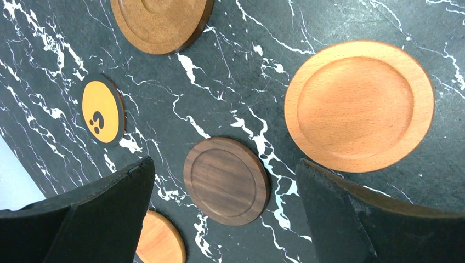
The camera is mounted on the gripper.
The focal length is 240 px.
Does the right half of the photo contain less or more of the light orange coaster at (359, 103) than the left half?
more
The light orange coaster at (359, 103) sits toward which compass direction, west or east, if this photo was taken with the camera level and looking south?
west
